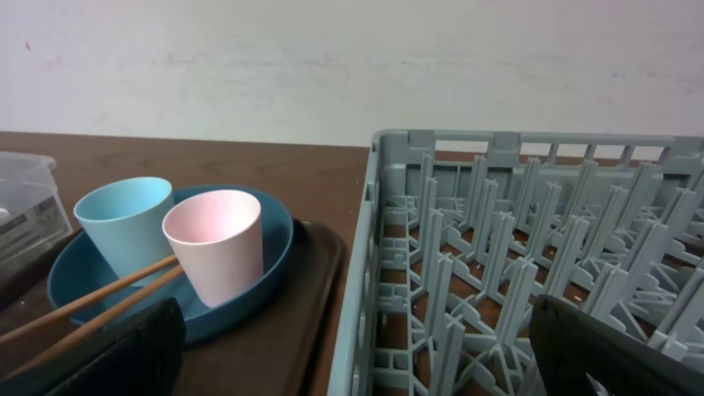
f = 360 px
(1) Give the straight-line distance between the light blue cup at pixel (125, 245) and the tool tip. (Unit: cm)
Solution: Roughly 26.9 cm.
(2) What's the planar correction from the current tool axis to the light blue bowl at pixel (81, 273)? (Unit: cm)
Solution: To line the gripper up with the light blue bowl at pixel (81, 273) in its own frame, it should move 23.7 cm to the left and 12.0 cm down.
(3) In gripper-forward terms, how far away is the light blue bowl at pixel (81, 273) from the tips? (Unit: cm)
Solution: Approx. 18.2 cm.
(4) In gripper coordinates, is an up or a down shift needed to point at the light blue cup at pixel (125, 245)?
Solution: In gripper coordinates, pointing straight at the light blue cup at pixel (125, 245) requires the gripper to move down.
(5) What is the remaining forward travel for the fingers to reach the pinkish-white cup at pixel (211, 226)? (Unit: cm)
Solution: 20.3 cm along the approach axis.
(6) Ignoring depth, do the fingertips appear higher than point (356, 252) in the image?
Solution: No.
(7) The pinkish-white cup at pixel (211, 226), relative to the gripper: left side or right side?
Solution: Left!
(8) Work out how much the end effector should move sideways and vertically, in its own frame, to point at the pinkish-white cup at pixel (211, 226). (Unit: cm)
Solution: The sideways and vertical offset from the gripper's axis to the pinkish-white cup at pixel (211, 226) is 12.2 cm to the left and 8.3 cm down.
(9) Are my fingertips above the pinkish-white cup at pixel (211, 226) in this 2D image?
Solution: No.
